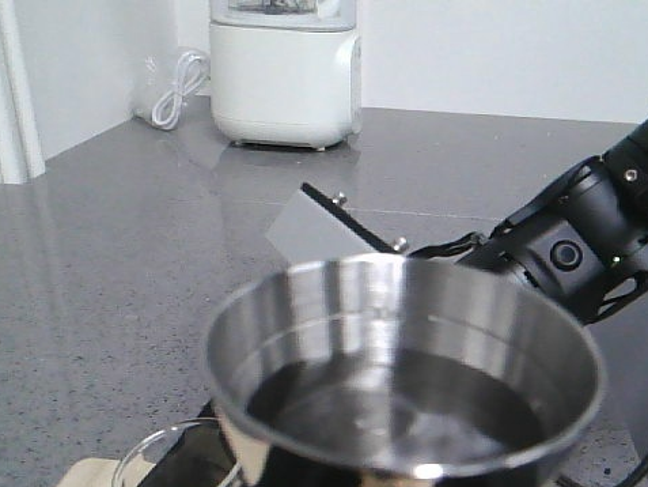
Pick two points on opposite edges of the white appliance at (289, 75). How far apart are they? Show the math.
Physical size ≈ 19.4 cm
Opposite edges: (209, 75), (360, 75)
Size in the image = 360 − 209 = 151 px
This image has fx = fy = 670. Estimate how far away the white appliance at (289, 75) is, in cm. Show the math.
Distance from the camera = focal length × physical size ÷ size in the image = 670 × 19.4 ÷ 151 = 86.1 cm
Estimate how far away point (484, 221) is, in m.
0.720
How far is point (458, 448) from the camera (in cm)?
10.5
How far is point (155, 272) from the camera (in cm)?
55.5
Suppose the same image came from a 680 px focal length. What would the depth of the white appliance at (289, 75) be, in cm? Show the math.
Distance from the camera = focal length × physical size ÷ size in the image = 680 × 19.4 ÷ 151 = 87.4 cm
